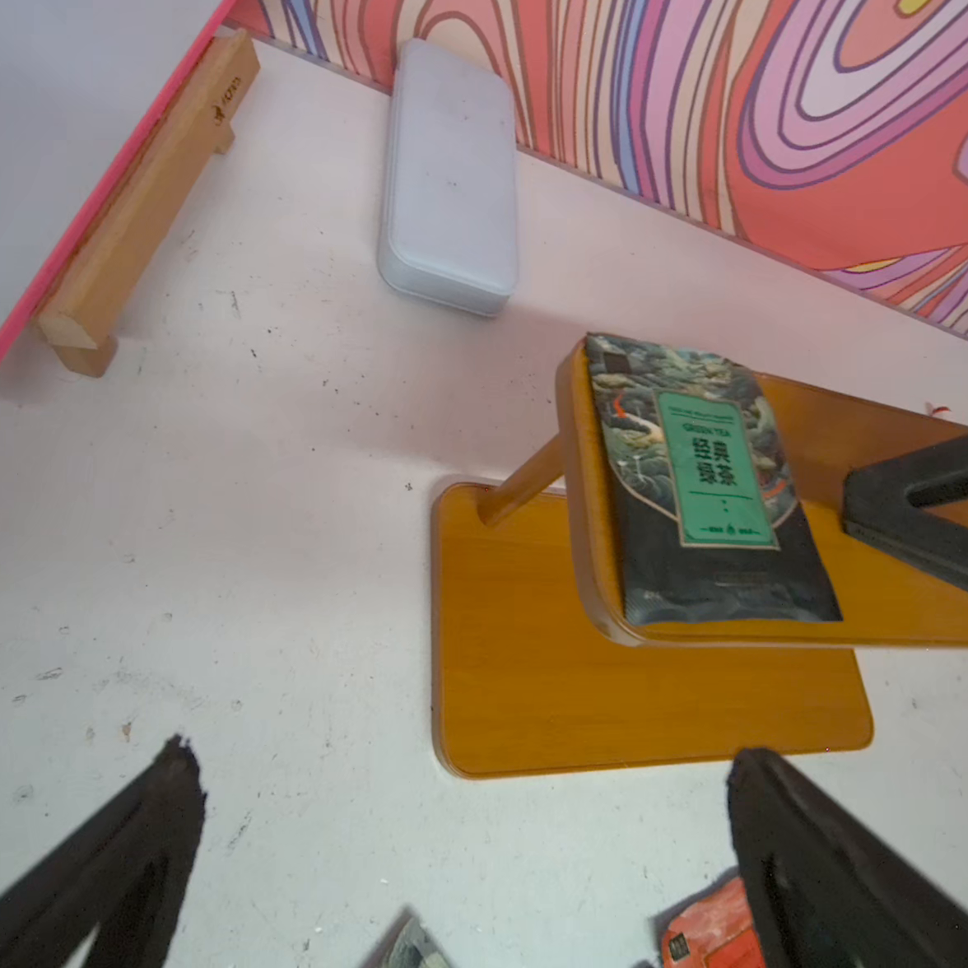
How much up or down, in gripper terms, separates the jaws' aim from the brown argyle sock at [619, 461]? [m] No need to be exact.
not found
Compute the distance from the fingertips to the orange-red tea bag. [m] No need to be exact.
0.26 m
